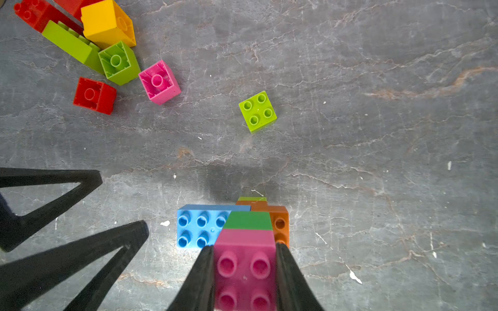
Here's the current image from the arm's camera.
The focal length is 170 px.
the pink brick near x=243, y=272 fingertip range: 1.2cm
